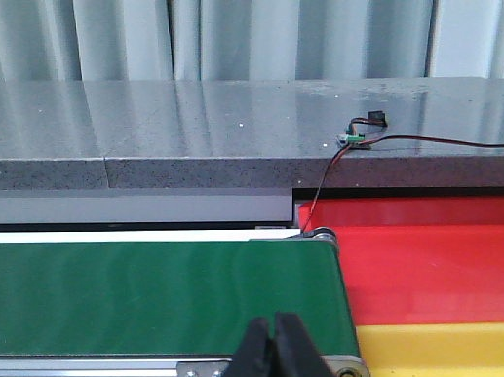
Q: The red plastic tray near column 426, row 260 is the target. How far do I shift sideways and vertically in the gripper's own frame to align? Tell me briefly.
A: Move the gripper 165 millimetres right and 151 millimetres down.
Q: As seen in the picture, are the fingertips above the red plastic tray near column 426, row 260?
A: No.
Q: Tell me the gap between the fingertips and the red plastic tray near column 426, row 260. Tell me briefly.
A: Distance is 438 millimetres.
